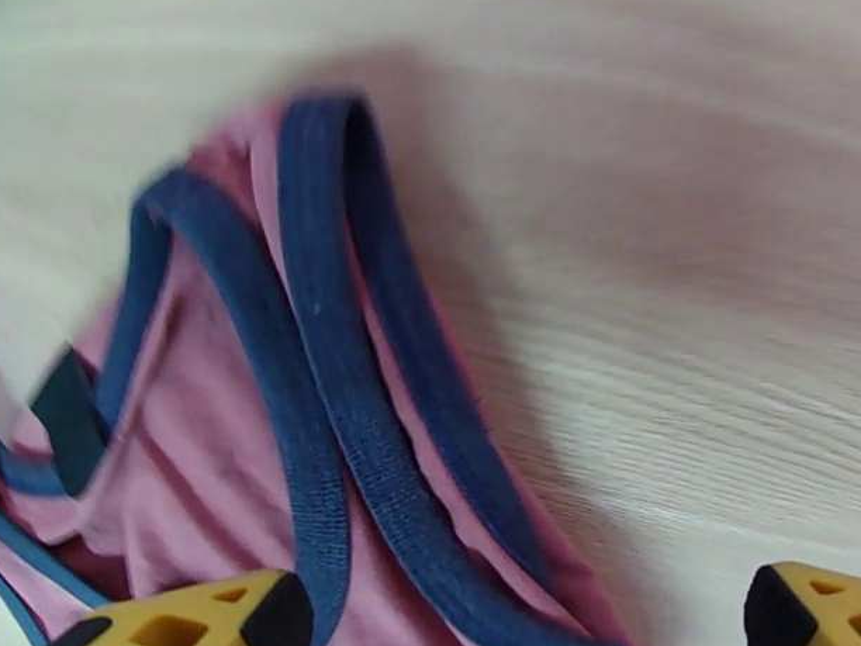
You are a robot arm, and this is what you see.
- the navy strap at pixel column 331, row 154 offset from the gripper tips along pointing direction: 3.3 inches
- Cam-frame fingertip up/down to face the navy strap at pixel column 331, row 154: up
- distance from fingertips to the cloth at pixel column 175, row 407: 5.2 inches
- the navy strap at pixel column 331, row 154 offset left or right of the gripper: left: 1.9 inches
